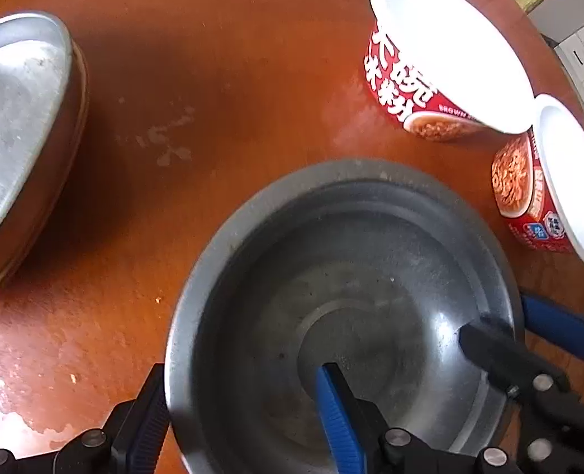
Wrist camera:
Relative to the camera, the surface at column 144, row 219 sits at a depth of 13.5 centimetres.
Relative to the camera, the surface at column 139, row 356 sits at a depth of 12.2 centimetres.
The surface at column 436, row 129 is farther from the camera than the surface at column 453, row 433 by 4.4 centimetres.
